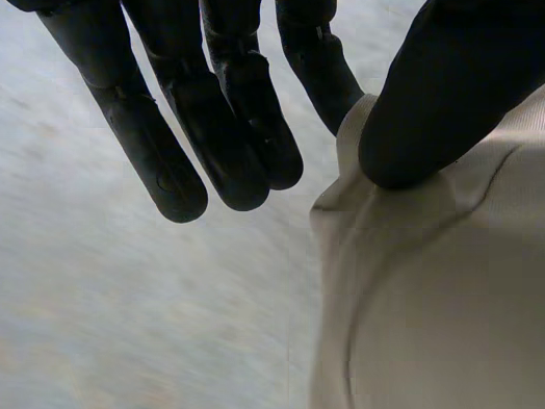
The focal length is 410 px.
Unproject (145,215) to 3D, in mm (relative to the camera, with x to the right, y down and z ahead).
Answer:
(-174, 16, 567)

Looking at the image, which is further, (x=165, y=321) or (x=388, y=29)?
(x=388, y=29)

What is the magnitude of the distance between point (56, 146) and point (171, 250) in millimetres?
226

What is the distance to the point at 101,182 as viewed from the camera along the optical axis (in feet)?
1.90

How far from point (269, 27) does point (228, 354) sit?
0.54 metres

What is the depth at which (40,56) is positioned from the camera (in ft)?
2.10

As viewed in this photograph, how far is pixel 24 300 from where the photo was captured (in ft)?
1.68

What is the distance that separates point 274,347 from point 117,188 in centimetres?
30.4

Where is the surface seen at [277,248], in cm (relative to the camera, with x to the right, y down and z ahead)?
(0.7, 6.1, 57.0)

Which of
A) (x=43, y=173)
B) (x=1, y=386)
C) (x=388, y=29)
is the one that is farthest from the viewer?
(x=388, y=29)

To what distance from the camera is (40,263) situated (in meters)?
0.53

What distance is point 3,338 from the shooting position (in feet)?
1.61

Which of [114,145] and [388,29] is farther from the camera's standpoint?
[388,29]

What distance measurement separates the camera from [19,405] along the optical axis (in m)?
0.47

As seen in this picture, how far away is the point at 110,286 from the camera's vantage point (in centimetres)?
52.7

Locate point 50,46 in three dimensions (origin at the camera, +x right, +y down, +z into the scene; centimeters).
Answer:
(-34.6, -24.6, 65.3)

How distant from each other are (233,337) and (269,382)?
0.07m

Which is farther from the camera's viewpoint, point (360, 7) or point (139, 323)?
point (360, 7)

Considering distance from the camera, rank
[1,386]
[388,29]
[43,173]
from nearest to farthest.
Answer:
1. [1,386]
2. [43,173]
3. [388,29]

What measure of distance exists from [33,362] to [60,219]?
0.18m

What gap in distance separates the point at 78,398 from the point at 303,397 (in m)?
0.27

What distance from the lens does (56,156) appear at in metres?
0.58

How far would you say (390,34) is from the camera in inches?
29.07
